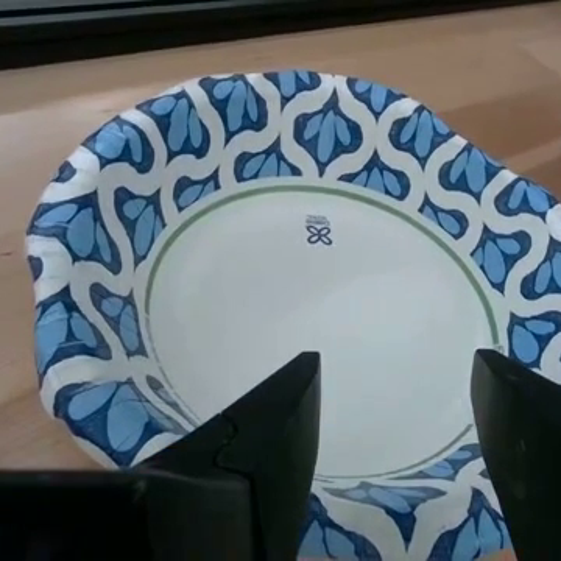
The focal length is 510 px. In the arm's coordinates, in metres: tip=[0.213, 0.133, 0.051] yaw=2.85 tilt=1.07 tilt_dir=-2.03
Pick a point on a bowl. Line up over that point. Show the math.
Bowl: pixel (276, 220)
Where the gripper would land: (318, 472)
Gap right in the picture ≈ -0.021 m
Gap up in the picture ≈ 0.105 m
Picture right, in the arm's axes = (cos(yaw), sin(yaw)) = (cos(2.85), sin(2.85)) = (-0.958, 0.287)
Picture up, in the arm's axes = (-sin(yaw), cos(yaw)) = (-0.287, -0.958)
Move = gap right · picture right + gap up · picture up = -0.021 · (-0.958, 0.287) + 0.105 · (-0.287, -0.958) = (-0.010, -0.107) m
Target = tip + move = (0.213, 0.133) + (-0.010, -0.107) = (0.203, 0.026) m
Distance to move = √((-0.010)² + (-0.107)²) = 0.107 m
Lined up to begin with (within 0.02 m)? 0.107 ≥ 0.02, so no
